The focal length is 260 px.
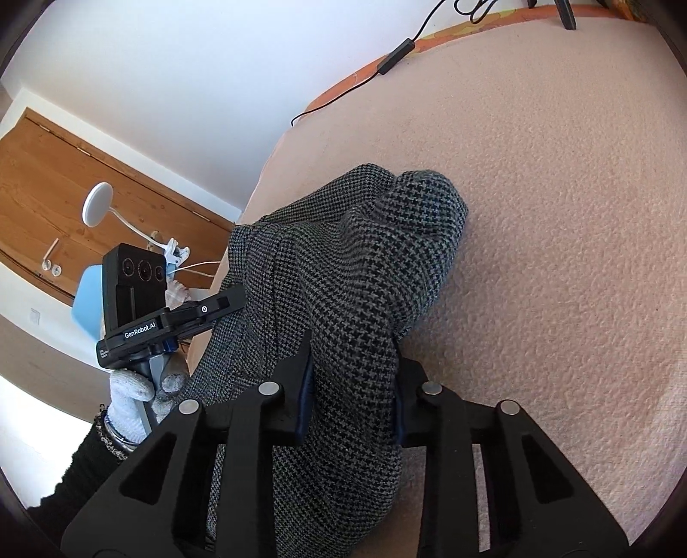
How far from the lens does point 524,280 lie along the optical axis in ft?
0.319

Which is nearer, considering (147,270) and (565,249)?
(565,249)

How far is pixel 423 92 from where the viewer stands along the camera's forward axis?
20.5 centimetres

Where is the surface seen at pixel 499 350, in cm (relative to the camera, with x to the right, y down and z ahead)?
(6.6, 3.4, 9.5)

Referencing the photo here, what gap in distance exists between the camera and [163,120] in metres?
0.732

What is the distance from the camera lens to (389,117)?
0.225 metres

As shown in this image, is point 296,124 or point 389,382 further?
point 296,124

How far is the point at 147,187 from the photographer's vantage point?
1.235 m

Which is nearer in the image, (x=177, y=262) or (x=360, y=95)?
(x=360, y=95)

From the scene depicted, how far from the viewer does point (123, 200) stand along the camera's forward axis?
1115 mm

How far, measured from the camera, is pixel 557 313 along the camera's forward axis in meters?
0.081

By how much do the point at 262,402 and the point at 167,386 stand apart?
0.651 feet

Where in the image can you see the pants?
(344, 266)

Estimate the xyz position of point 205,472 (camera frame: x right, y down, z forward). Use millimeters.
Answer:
(-35, 51, 46)

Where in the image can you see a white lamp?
[97, 208]

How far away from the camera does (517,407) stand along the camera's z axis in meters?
0.059

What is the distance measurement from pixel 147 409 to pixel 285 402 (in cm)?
21.7

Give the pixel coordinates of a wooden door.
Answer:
[65,206]

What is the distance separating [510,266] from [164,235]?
167.0 centimetres
